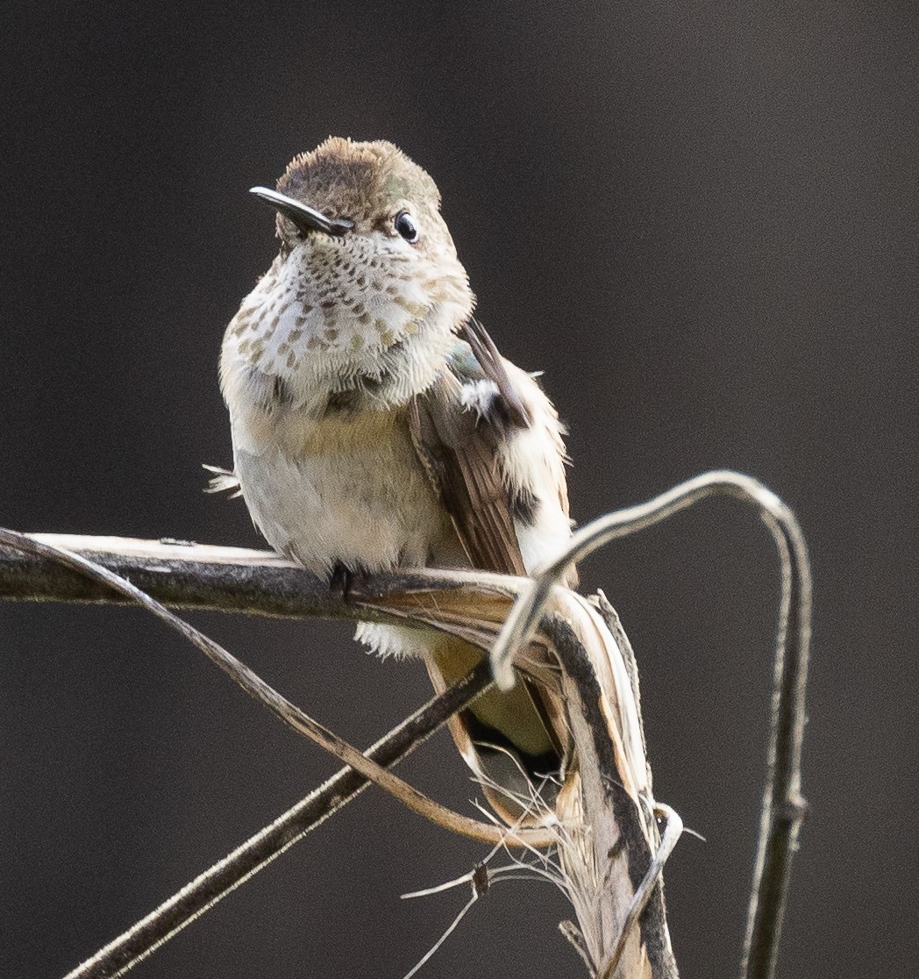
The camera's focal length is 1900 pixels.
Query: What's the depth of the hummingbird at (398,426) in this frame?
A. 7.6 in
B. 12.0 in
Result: A. 7.6 in
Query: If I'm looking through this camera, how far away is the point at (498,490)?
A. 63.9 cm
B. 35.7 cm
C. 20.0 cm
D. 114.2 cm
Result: C. 20.0 cm
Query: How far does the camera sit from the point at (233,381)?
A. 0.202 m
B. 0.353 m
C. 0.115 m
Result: A. 0.202 m
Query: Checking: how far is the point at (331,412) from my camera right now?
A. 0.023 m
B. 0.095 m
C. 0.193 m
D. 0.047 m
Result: C. 0.193 m
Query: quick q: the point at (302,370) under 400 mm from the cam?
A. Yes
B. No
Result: A. Yes
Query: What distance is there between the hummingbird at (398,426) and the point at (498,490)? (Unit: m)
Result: 0.014 m
